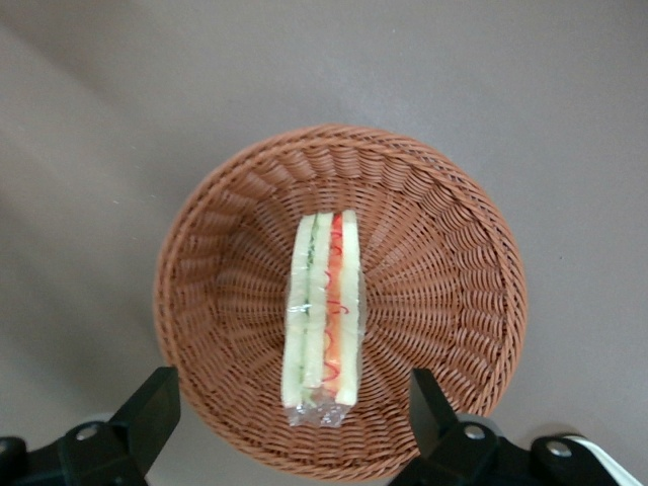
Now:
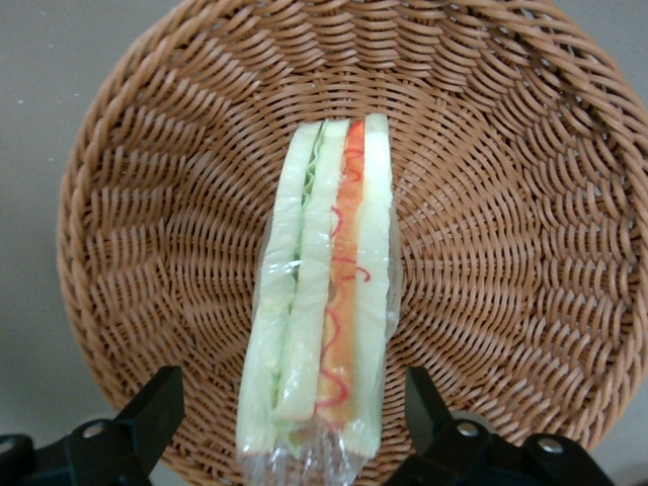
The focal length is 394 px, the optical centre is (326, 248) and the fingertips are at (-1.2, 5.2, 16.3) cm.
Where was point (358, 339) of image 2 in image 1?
[343, 345]
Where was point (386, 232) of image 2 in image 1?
[356, 285]
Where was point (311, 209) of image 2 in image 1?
[313, 273]
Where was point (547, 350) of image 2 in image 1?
[467, 349]
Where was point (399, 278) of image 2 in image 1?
[365, 311]
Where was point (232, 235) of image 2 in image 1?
[259, 284]
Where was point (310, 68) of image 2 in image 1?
[307, 179]
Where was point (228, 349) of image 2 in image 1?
[259, 361]
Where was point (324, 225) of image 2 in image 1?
[321, 282]
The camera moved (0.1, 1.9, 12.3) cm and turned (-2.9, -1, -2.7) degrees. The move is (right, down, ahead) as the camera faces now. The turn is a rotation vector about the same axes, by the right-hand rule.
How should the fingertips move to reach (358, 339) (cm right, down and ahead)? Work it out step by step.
In image 1: (343, 345)
Lens distortion: small
With the camera's turn undone = (343, 345) rotated by (2.9, 1, 2.7) degrees = (346, 325)
Parallax in y = 325 - 339 = -14 px
Pixels from centre = 325 - 248 = 77 px
Depth = (focal length * move down - pixels from centre * move ahead) / parallax = (394 * 1.9 - 77 * 12.3) / (-14) = (748.6 - 947.1) / (-14) = -198.5 / (-14) = 14.2 cm
Right of the camera = (x - centre x) * depth / focal length = (358 - 326) * 14.2 / 394 = 1.2 cm
Down from the camera = (y - centre y) * depth / focal length = (339 - 248) * 14.2 / 394 = 3.3 cm
From the fingertips = (right, down, depth) - fingertips = (1.2, 3.3, 14.2) - (-1.2, 5.2, 16.3) = (2.4, -1.9, -2.1) cm
Is that point where the fingertips would close? no
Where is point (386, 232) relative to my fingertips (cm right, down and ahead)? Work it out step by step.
In image 1: (356, 285)
Lens distortion: small
With the camera's turn undone = (356, 285) rotated by (2.9, 1, 2.7) degrees = (362, 267)
Parallax in y = 267 - 232 = 35 px
Pixels from centre = 267 - 248 = 19 px
Depth = (focal length * move down - pixels from centre * move ahead) / parallax = (394 * 1.9 - 19 * 12.3) / 35 = (748.6 - 233.7) / 35 = 514.9 / 35 = 14.7 cm
Right of the camera = (x - centre x) * depth / focal length = (386 - 326) * 14.7 / 394 = 2.2 cm
Down from the camera = (y - centre y) * depth / focal length = (232 - 248) * 14.7 / 394 = -0.6 cm
From the fingertips = (right, down, depth) - fingertips = (2.2, -0.6, 14.7) - (-1.2, 5.2, 16.3) = (3.4, -5.8, -1.6) cm
Is that point where the fingertips would close? no
